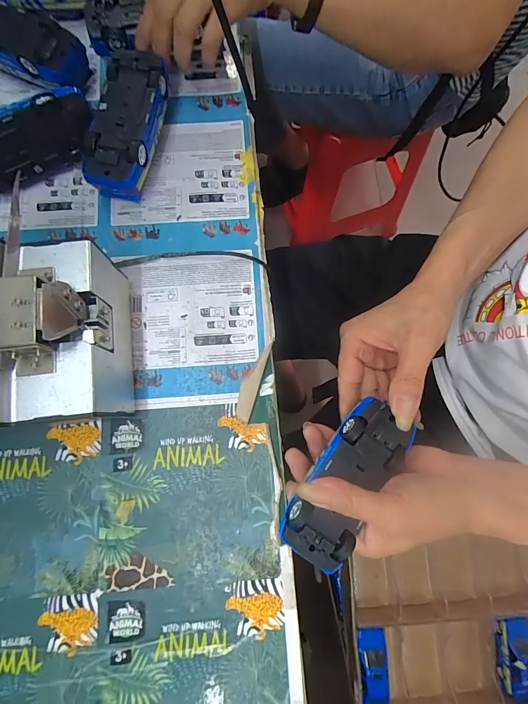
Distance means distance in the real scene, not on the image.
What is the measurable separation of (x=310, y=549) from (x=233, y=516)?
69 mm

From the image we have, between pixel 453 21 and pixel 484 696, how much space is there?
977mm

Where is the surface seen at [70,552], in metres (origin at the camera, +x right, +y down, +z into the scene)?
(-0.156, 0.162, 0.280)

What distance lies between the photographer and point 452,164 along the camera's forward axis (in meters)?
0.78

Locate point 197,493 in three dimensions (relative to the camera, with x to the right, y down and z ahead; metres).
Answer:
(-0.055, 0.117, 0.288)

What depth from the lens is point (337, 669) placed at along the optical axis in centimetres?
85.6

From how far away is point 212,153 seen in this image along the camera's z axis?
0.35m

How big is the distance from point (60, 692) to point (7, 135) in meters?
0.45

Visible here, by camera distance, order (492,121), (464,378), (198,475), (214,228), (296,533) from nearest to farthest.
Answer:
(296,533) < (198,475) < (214,228) < (464,378) < (492,121)

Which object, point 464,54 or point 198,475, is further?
point 464,54

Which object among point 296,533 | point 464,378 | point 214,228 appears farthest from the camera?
point 464,378

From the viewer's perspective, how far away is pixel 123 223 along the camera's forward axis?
0.34 metres

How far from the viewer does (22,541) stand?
0.28 m

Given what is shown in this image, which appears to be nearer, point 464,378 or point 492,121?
point 464,378

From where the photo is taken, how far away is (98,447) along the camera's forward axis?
294 mm

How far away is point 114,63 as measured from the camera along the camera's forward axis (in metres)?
0.32

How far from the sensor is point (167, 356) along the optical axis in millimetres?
310

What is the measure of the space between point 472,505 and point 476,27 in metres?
0.45

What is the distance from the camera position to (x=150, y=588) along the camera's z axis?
27.4 centimetres

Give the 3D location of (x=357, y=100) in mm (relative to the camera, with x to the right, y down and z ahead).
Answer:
(166, -446, 615)

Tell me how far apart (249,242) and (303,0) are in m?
0.22

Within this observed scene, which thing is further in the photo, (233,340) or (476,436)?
(476,436)
